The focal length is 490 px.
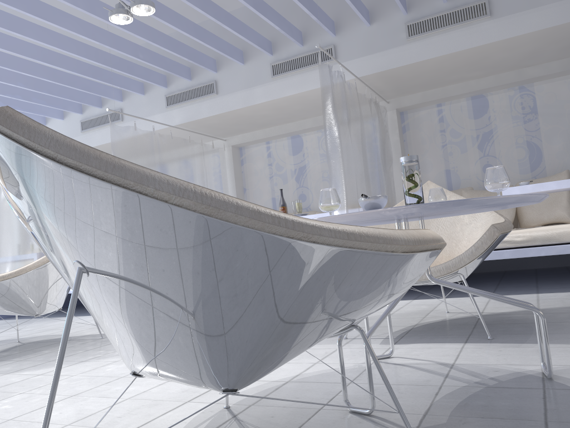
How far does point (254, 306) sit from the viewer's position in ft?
2.66

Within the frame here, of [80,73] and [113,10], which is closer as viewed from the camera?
[113,10]

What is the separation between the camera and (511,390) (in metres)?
1.38

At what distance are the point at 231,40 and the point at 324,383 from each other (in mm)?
4491

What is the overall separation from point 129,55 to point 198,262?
4.47 m

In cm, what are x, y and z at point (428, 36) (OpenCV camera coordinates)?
(128, -158, 441)

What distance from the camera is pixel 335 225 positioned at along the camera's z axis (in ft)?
2.62

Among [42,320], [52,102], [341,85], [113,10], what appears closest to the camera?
[113,10]

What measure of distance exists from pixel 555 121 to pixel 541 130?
0.15 meters

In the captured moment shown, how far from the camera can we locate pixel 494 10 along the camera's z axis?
4.16 metres

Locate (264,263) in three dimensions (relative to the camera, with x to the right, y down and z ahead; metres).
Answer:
(-0.03, 0.08, 0.77)

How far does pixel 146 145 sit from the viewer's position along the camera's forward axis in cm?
520

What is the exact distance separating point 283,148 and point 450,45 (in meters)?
2.62

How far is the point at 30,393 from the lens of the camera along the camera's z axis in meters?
1.96

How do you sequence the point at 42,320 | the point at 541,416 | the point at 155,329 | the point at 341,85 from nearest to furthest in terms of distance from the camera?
the point at 155,329
the point at 541,416
the point at 341,85
the point at 42,320

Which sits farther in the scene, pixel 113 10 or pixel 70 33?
pixel 70 33

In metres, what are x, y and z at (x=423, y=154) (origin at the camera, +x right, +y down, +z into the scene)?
(1.57, -0.68, 5.59)

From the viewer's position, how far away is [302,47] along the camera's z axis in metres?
4.97

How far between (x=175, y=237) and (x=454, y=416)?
894 mm

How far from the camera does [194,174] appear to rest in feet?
19.2

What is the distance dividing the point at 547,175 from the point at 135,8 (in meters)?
4.17

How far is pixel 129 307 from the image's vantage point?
900 mm
